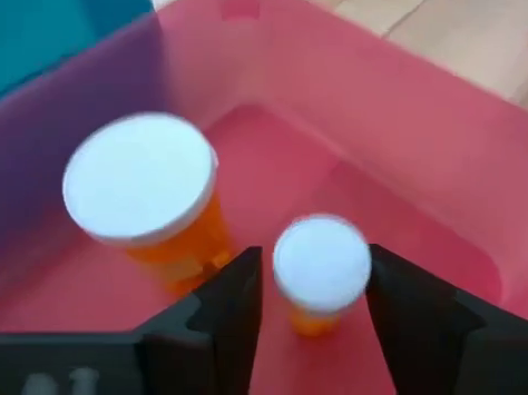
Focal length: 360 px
(1) to point at the white cap @ [322, 252] how must the gripper move in left right and up down
Solution: Right 0.1 inches and up 0.3 inches.
(2) How far sideways must you move the gripper to be aligned with the pink plastic bin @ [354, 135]?
Solution: Right 1.2 inches.
(3) The pink plastic bin relative to the end effector axis, up/down, as seen from the wrist camera?
Solution: Up 0.9 inches.
(4) What is the remaining forward travel for the fingers to reach the pink plastic bin?
Solution: 3.6 inches.
